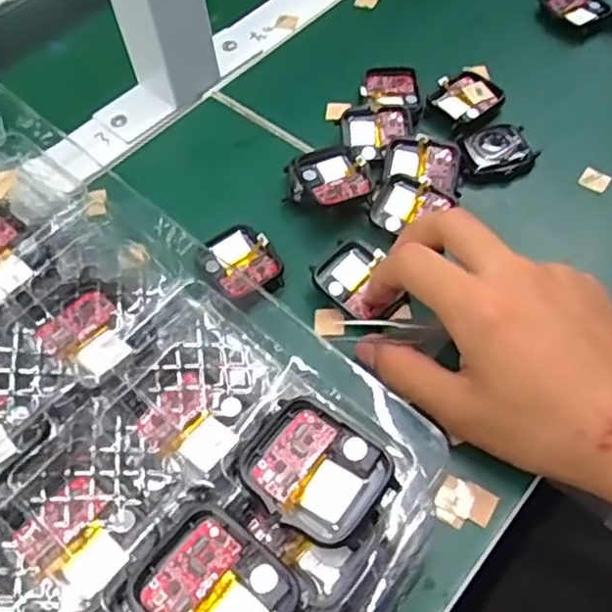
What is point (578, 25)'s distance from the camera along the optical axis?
17.50 inches

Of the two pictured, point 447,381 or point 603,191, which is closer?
point 447,381

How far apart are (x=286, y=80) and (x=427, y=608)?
339mm

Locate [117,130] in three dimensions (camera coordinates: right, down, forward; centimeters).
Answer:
(-11.9, -11.2, 42.3)

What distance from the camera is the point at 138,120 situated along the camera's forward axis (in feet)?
1.398

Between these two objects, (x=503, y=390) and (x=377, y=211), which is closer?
(x=503, y=390)

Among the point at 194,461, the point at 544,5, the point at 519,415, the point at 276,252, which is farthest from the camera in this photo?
the point at 544,5

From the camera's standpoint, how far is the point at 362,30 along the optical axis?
47.8cm

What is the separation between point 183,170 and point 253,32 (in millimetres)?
130

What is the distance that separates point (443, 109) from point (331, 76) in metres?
0.092

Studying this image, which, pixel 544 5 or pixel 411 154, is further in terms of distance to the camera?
pixel 544 5

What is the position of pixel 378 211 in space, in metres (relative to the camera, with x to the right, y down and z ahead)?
(0.041, -0.053, 0.371)

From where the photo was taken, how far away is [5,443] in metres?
0.232

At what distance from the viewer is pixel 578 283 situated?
0.286m

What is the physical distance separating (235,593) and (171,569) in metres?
0.020

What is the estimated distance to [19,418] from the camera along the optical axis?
236 millimetres

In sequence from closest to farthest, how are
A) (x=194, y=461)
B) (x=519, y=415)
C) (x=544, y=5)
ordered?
(x=194, y=461)
(x=519, y=415)
(x=544, y=5)

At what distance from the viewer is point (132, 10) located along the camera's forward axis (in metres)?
0.380

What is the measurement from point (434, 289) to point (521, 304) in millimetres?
37

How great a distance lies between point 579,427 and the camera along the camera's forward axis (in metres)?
0.259

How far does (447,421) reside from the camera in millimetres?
295

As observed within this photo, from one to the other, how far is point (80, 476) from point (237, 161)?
0.237 m

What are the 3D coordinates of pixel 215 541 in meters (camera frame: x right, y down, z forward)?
(-0.027, 0.071, 0.205)
